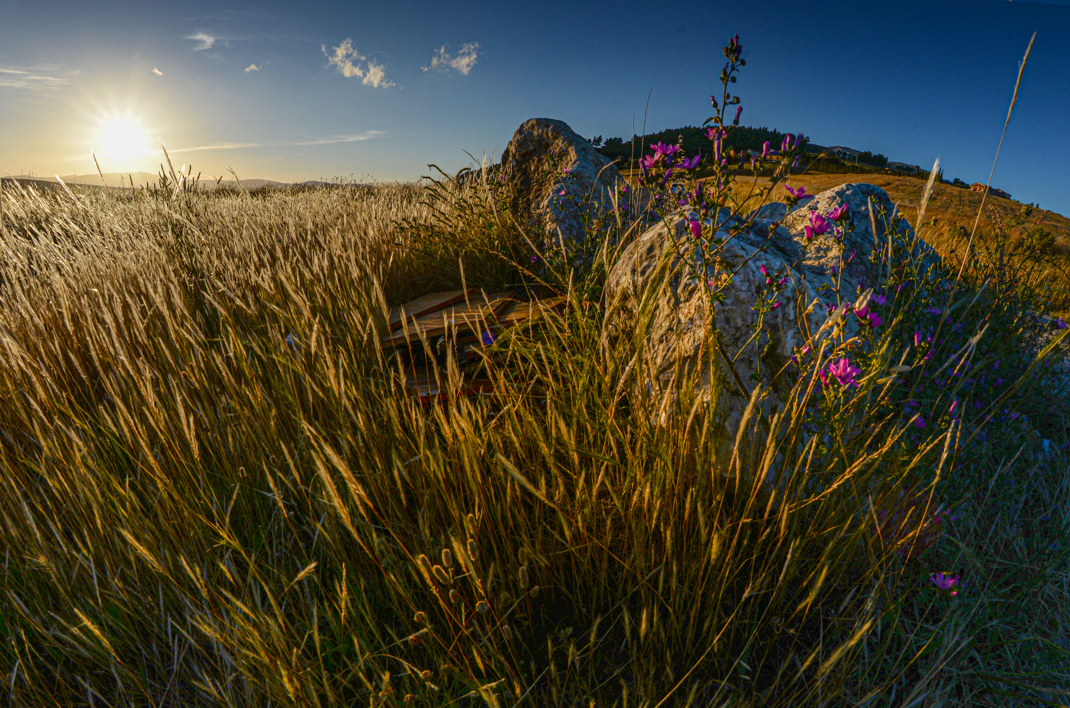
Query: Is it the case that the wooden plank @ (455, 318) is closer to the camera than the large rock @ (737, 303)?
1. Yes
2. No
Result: 2.
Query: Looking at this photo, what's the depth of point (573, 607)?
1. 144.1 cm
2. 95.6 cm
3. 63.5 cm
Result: 1.
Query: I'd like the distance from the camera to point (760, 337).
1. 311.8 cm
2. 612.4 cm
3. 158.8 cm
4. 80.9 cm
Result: 3.
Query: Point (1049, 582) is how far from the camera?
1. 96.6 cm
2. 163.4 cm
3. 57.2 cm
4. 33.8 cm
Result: 2.
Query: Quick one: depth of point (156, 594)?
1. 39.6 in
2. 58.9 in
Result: 2.
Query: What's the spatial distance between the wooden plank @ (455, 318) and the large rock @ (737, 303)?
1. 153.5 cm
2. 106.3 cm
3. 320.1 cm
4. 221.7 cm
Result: 2.
